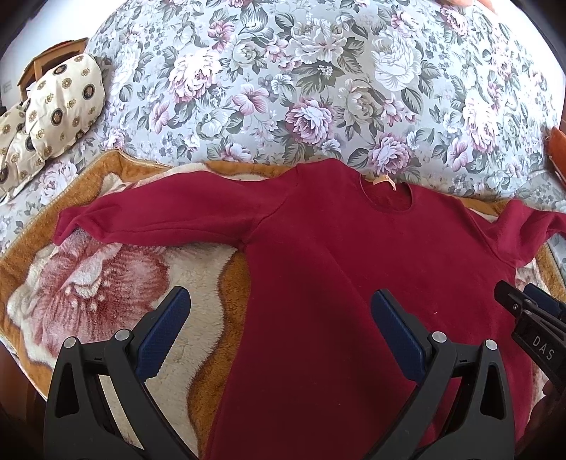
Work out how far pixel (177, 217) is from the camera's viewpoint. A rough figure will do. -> 24 centimetres
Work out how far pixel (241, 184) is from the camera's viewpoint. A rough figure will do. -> 31 centimetres
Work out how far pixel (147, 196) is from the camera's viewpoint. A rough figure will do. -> 28 centimetres
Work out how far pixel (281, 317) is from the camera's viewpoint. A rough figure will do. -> 17 centimetres
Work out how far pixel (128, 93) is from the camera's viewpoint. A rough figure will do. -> 34 centimetres
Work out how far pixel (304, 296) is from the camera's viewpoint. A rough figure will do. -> 18 centimetres
